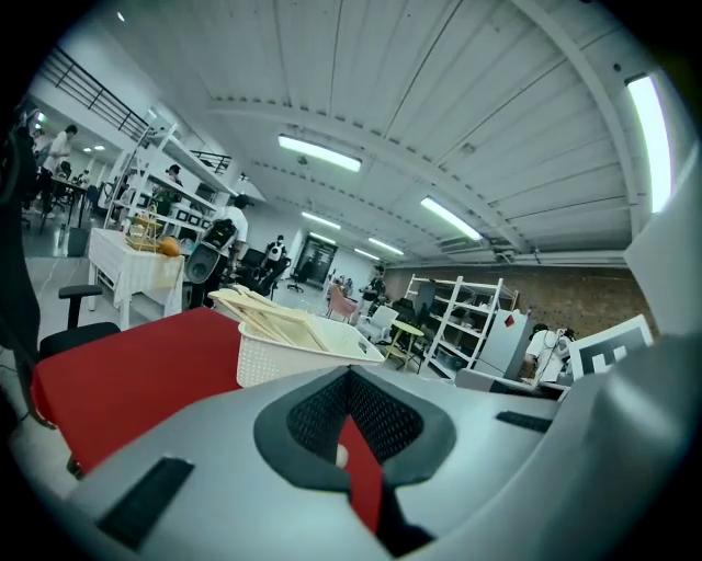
Behind the basket at x=289, y=356, at a greater camera distance, sits the spot at x=335, y=167, by two hundred thirty-six centimetres.
Going straight from the spot at x=335, y=167 to the basket at x=289, y=356 covers three hundred twenty-seven centimetres.
The spot at x=467, y=347 has a depth from the camera of two hundred fifty-seven centimetres.
Going straight from the spot at x=207, y=384 to the spot at x=467, y=347 covers three hundred fifty-three centimetres.
A straight line from the spot at x=316, y=195 to the spot at x=282, y=157 would be one hundred forty-one centimetres long.
Along the camera's viewing axis, the spot at x=393, y=194 is two hundred ninety-three centimetres out.
